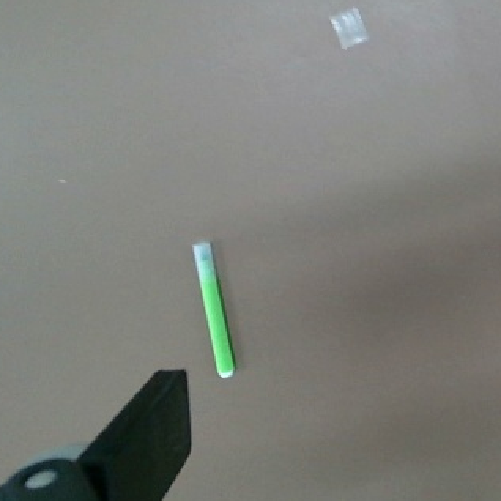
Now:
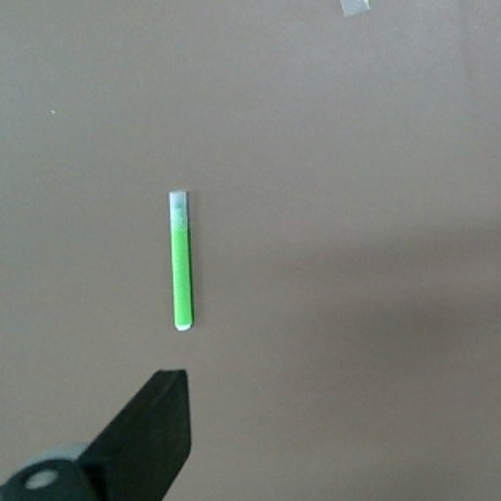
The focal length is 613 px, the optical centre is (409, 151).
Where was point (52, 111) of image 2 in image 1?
[62, 180]
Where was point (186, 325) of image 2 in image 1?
[229, 372]
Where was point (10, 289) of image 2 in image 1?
[47, 360]
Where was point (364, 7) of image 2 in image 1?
[362, 36]
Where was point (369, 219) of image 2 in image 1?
[394, 244]
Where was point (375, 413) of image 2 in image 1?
[425, 428]
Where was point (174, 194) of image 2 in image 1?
[197, 246]
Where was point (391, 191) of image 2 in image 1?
[412, 214]
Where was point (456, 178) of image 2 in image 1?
[474, 193]
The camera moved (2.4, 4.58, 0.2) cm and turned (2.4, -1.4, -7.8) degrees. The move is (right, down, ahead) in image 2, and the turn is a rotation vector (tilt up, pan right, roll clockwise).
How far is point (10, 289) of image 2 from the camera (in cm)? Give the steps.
In image 1: (47, 360)
Lens distortion: too large to triangulate
Depth by eye: about 58.7 cm
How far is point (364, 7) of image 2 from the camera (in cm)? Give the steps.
In image 1: (362, 36)
Lens distortion: small
Corrected for the turn = (362, 36) rotated by (-2.4, 1.4, 7.8) degrees = (391, 58)
Parallax in y = 58 - 7 = 51 px
Pixels from centre = 58 - 151 = -93 px
Depth = (focal length * move down - pixels from centre * move ahead) / parallax = (613 * 4.58 - (-93) * 0.2) / 51 = (2807.54 - (-18.6)) / 51 = 2826.14 / 51 = 55.4 cm
